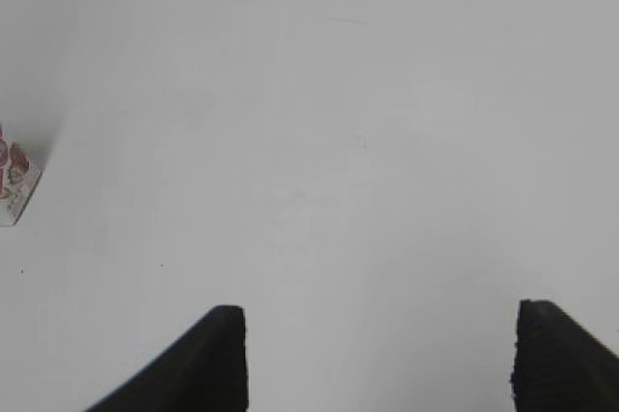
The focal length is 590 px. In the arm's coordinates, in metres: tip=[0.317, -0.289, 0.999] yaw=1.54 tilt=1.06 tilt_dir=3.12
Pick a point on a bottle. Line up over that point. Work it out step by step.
Bottle: at (13, 178)
Going straight down, the gripper lands: below the image
Gap right in the image ≈ -0.258 m
Gap up in the image ≈ 0.229 m
Image right, in the arm's axes = (cos(yaw), sin(yaw)) = (cos(1.54), sin(1.54)) = (0.031, 1.000)
Image up, in the arm's axes = (-sin(yaw), cos(yaw)) = (-1.000, 0.031)
Move = gap right × image right + gap up × image up = -0.258 × (0.031, 1.000) + 0.229 × (-1.000, 0.031) = (-0.237, -0.251) m
Goal = tip + move = (0.317, -0.289) + (-0.237, -0.251) = (0.080, -0.540) m
Distance to move = √((-0.237)² + (-0.251)²) = 0.345 m
Lined up before the move (within 0.02 m)? 0.345 ≥ 0.02, so no
